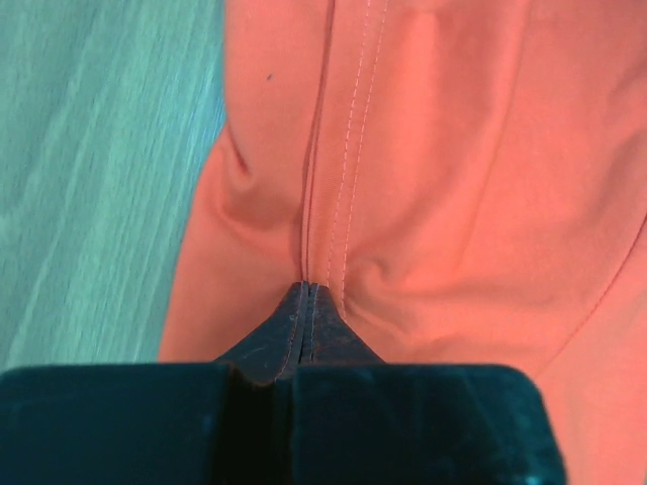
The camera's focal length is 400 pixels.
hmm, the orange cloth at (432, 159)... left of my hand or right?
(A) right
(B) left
A
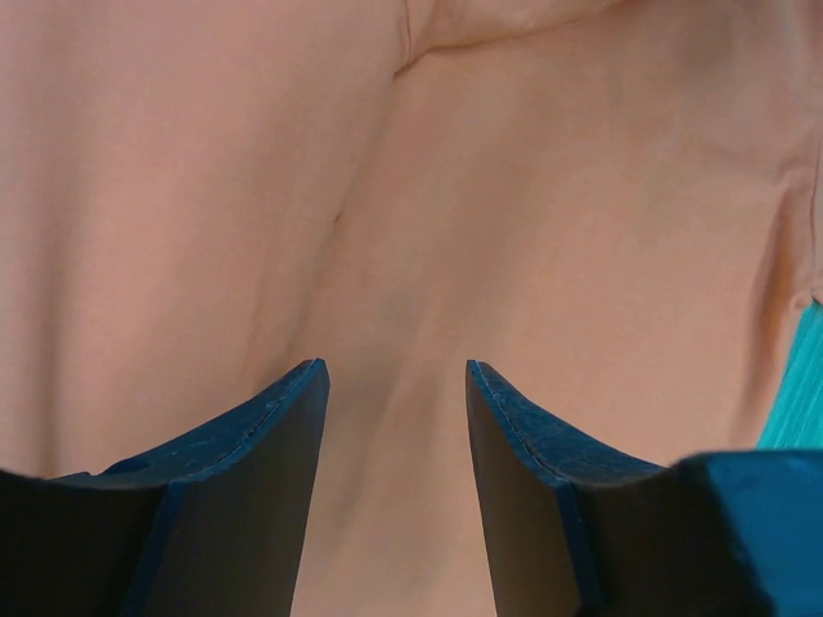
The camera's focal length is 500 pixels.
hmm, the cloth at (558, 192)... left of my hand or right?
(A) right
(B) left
A
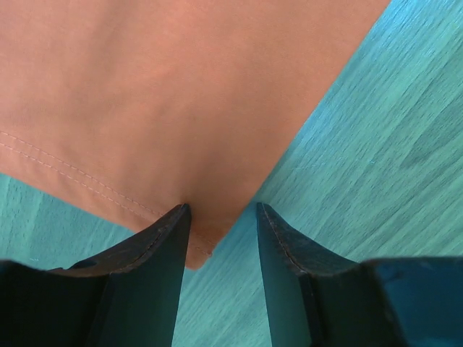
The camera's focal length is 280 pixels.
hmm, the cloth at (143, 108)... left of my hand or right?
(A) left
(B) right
A
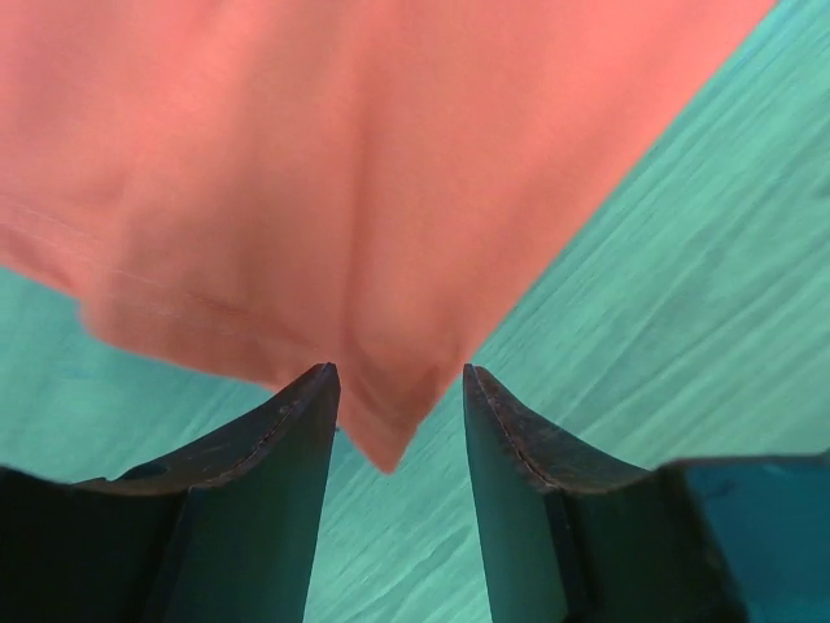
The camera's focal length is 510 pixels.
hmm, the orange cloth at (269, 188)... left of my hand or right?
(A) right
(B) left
B
